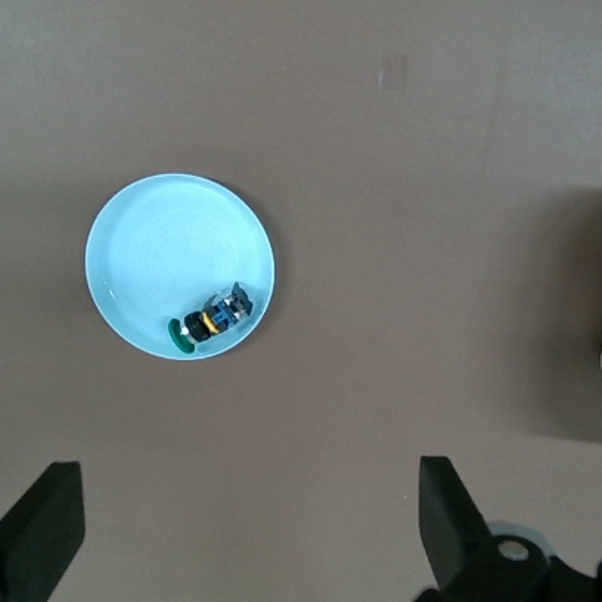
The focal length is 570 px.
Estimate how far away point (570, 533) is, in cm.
60.1
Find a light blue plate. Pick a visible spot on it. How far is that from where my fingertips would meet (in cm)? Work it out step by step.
Where the fingertips would meet: pixel (254, 470), depth ~ 16.4 cm
Light blue plate: pixel (176, 236), depth ~ 55.9 cm
Forward = object depth - fingertip depth = 55.9 - 16.4 = 39.5 cm
Right of the fingertips ~ -10.1 cm
Down from the fingertips ~ -7.9 cm
Straight-line distance = sqrt(forward**2 + right**2 + down**2) = sqrt(39.5**2 + (-10.1)**2 + (-7.9)**2) = 41.5 cm
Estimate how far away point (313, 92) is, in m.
0.523
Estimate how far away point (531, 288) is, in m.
0.548
